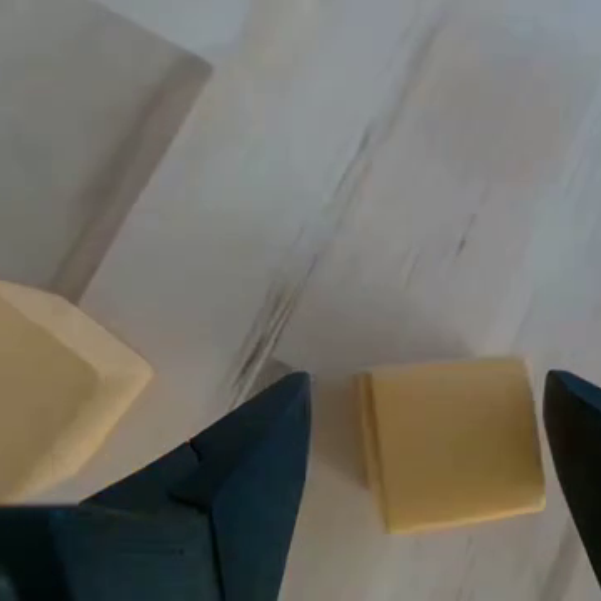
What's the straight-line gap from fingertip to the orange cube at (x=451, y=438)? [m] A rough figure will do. roughly 0.01m
